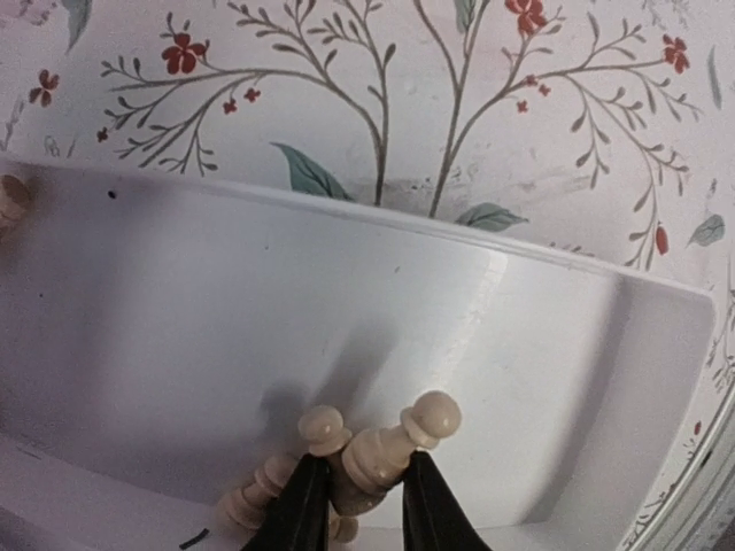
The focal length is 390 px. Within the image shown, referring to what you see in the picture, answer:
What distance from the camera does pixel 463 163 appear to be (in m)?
0.102

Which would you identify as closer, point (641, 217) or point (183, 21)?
point (183, 21)

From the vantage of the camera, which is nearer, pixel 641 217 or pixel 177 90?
pixel 177 90

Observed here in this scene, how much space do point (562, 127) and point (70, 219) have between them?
148 millimetres

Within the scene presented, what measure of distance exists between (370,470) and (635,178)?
0.400 feet

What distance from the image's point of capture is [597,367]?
0.377ft

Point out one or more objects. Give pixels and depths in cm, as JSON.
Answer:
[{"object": "pale pawn", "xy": [388, 448], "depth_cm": 8.1}, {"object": "white tray", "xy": [172, 310], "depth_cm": 9.7}]

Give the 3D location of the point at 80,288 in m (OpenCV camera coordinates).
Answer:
(-0.082, 0.005, 0.093)

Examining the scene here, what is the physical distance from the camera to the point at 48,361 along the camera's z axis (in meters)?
0.094

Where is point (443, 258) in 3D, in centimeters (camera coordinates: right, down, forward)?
(2.1, -0.3, 10.3)

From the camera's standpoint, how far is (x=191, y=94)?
9.1 cm

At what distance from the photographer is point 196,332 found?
0.098 m

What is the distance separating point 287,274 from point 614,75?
4.91 inches

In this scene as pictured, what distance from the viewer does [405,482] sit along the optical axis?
0.084 metres

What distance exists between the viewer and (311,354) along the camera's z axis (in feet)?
0.337

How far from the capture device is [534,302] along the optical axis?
0.108 metres
